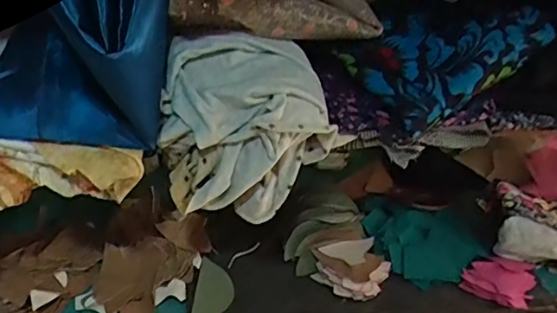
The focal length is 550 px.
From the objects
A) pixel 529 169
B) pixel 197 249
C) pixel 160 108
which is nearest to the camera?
pixel 160 108

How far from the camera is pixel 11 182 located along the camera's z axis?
57.5 centimetres

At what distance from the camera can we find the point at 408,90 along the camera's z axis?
630mm

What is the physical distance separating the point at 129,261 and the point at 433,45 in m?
0.50

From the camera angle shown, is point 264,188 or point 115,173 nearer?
point 115,173

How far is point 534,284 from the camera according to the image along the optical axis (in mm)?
798

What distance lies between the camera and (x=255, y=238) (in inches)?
32.45

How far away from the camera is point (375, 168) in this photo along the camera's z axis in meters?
0.97

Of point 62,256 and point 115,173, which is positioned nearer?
point 115,173

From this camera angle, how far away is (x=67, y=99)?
0.56 meters

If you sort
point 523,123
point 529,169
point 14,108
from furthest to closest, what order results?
point 529,169 → point 523,123 → point 14,108

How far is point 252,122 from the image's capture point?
569 mm

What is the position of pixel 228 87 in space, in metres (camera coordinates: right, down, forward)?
(-0.052, -0.072, 0.573)

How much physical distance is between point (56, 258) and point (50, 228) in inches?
2.36

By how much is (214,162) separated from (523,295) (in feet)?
1.65

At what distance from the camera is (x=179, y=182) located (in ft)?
1.97

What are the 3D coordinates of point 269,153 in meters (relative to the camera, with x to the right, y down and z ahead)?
(-0.010, -0.003, 0.582)

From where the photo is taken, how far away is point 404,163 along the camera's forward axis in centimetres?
65.8

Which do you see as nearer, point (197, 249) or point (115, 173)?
point (115, 173)

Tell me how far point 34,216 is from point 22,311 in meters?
0.17

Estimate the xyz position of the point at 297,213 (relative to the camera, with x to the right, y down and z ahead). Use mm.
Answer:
(28, 87, 827)

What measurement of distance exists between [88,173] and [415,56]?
389 millimetres

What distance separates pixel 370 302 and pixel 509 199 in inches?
10.77
